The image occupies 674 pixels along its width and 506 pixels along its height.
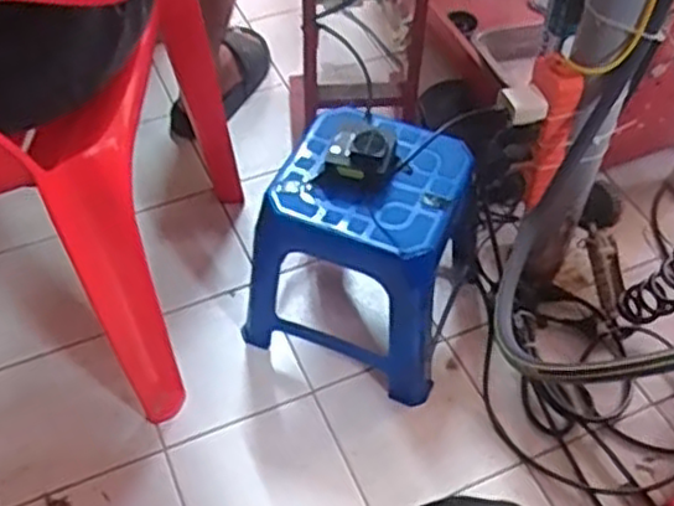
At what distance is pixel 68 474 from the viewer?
101.4 centimetres

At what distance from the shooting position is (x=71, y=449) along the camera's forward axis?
3.384 feet

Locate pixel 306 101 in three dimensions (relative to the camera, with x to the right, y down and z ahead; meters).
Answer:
(-0.051, -0.255, 1.367)

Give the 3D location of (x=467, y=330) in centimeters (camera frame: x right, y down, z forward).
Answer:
(18.7, 11.1, 115.7)

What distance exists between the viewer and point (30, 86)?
2.474 ft

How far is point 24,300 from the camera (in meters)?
1.204

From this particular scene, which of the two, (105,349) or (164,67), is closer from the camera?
(105,349)

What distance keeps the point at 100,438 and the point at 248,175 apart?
50.4cm

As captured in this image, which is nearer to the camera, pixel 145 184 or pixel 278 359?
pixel 278 359

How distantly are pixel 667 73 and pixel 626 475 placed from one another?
566 millimetres

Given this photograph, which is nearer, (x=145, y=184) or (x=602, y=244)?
(x=602, y=244)

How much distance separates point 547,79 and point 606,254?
341 millimetres

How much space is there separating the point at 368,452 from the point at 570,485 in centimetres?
25.6

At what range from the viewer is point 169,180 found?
1.334m

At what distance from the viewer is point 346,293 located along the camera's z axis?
1.218 metres

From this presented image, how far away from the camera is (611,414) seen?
1065mm

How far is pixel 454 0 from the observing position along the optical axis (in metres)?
1.636

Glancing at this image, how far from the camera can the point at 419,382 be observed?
1.071 m

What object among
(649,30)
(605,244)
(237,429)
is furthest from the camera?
(605,244)

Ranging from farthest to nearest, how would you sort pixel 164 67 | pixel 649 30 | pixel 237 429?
pixel 164 67
pixel 237 429
pixel 649 30

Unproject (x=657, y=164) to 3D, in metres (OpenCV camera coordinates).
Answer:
(0.553, -0.153, 1.387)

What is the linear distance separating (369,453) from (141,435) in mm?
292

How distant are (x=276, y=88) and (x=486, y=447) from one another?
0.795 m
